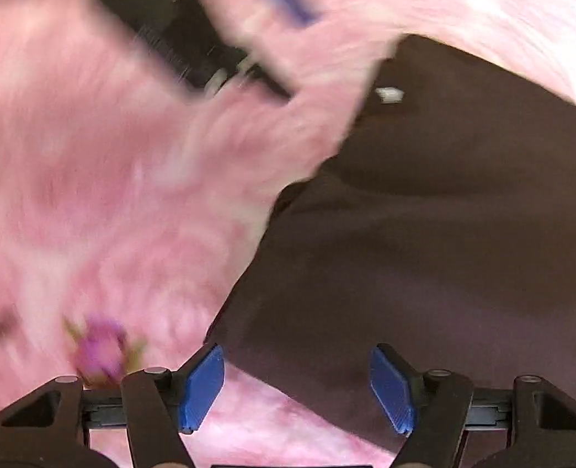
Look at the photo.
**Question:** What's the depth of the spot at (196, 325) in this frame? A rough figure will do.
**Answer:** 21 cm.

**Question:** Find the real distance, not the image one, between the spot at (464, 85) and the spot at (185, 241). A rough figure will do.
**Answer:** My estimate is 23 cm.

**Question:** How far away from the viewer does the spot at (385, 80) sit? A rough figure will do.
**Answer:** About 28 cm from the camera.

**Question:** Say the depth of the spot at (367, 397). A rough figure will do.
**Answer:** I'd say 18 cm.

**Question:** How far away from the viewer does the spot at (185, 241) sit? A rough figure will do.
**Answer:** 23 cm.

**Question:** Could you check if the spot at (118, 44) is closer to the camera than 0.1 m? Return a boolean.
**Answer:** False

